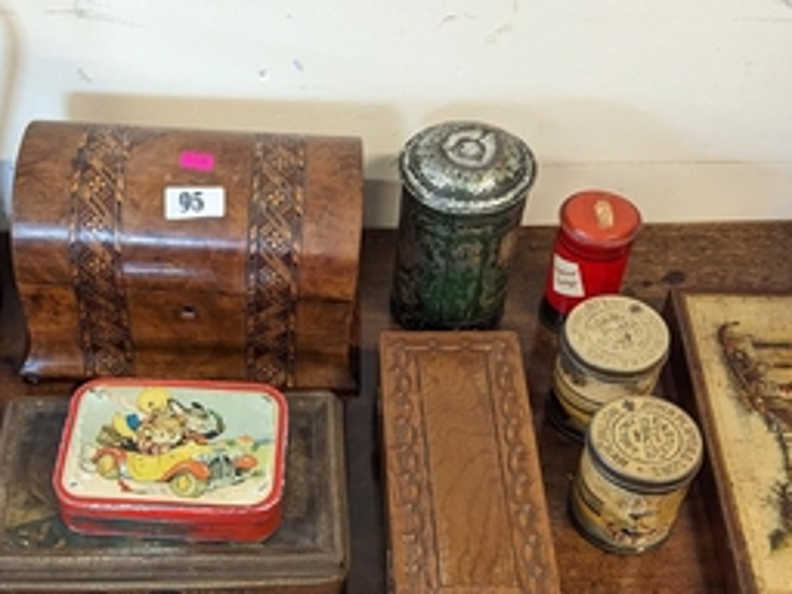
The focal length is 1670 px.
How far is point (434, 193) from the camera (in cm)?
113.5
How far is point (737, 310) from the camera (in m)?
1.21
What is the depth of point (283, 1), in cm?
119.0
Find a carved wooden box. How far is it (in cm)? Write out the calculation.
Position in the image: (190, 255)
Edges: (10, 236), (357, 270)
Size in pixels = √((357 - 10)² + (270 - 236)²) = 349 px
True size ≈ 23.6 cm
Depth = focal length × true size / size in pixels = 1670 × 23.6 / 349 = 112.9 cm
